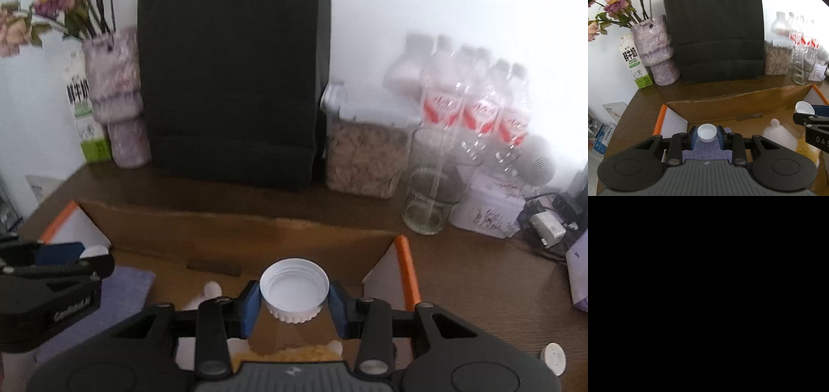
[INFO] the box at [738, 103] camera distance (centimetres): 20.6
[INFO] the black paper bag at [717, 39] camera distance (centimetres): 26.8
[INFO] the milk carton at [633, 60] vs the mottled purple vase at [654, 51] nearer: mottled purple vase
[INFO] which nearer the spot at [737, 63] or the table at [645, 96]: spot at [737, 63]
